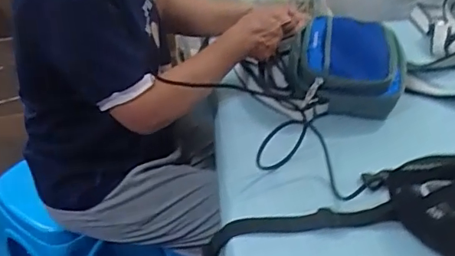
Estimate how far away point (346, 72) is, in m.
0.772
